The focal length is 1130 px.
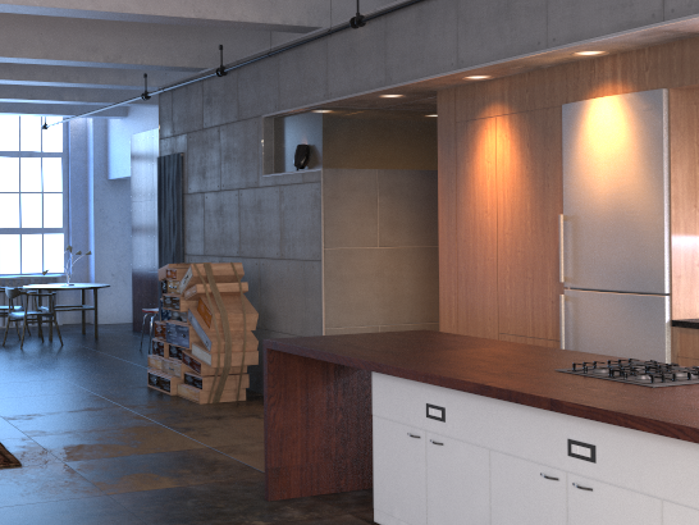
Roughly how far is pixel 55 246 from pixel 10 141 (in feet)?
6.44

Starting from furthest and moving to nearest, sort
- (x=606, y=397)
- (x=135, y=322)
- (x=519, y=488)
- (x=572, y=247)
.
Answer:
1. (x=135, y=322)
2. (x=572, y=247)
3. (x=519, y=488)
4. (x=606, y=397)

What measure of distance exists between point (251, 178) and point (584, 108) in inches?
179

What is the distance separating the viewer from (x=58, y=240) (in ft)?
64.2

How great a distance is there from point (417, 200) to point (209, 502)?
4382 millimetres

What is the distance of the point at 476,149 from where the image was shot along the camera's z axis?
28.4 ft

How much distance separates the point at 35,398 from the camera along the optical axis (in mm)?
10890

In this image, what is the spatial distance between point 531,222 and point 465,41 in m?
1.36

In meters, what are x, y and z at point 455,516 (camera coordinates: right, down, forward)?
(0.48, 1.16, 5.23)

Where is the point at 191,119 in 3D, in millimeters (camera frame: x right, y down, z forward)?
(-1793, -1617, 12734)

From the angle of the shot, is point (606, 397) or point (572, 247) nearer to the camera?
point (606, 397)

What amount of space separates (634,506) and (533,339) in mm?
3964

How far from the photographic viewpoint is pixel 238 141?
11526 millimetres

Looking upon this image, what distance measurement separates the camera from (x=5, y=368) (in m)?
13.3

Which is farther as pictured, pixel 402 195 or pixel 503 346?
pixel 402 195

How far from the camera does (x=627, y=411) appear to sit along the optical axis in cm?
408

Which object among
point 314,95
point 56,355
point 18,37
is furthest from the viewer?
point 56,355

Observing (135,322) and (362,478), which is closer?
(362,478)

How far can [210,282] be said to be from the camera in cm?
1055

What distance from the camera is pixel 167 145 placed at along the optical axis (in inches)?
531

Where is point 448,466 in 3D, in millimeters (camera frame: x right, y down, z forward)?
(454, 936, 5261)

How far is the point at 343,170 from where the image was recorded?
10.00 m

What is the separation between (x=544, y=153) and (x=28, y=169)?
43.6 feet
